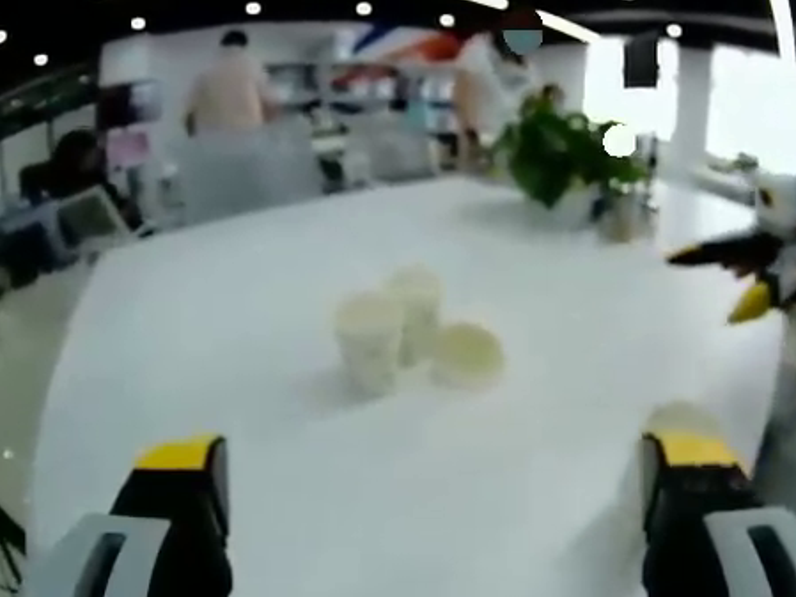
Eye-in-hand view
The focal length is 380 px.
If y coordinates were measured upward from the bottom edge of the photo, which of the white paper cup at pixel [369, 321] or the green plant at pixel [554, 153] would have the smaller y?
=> the white paper cup
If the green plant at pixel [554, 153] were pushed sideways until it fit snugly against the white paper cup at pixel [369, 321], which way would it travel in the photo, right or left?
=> left
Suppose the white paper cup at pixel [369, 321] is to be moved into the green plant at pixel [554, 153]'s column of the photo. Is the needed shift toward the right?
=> yes
